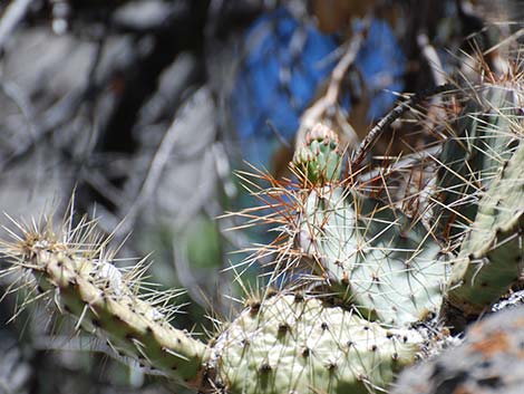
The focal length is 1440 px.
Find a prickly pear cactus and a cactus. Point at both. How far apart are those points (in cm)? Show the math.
Prickly pear cactus: at (475, 154), depth: about 67.6 cm
Cactus: at (372, 256), depth: about 66.9 cm
Offset in the image plane: about 6.8 cm
Depth offset = 67.6 - 66.9 = 0.7 cm
Total distance = sqrt(offset in the image plane^2 + depth offset^2) = sqrt(6.8^2 + 0.7^2) = 6.8 cm
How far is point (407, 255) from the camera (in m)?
0.669
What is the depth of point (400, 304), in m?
0.651
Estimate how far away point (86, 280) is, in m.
0.627
